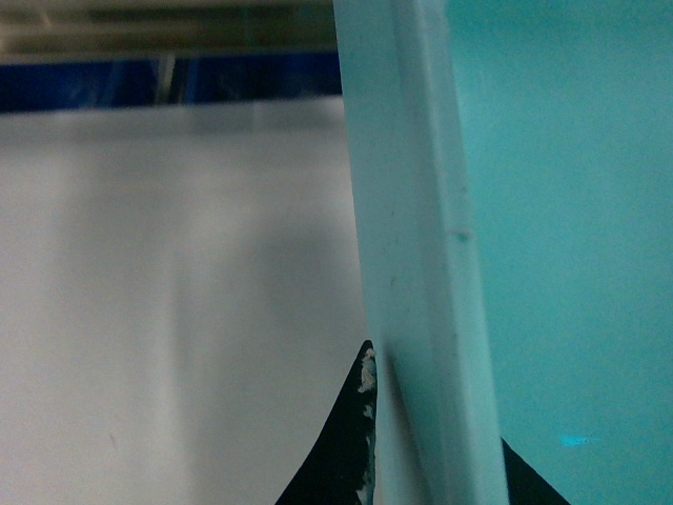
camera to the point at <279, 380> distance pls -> about 25.4 cm
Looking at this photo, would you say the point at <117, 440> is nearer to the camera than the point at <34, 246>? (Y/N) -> Y
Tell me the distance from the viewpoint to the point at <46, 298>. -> about 26.7 cm
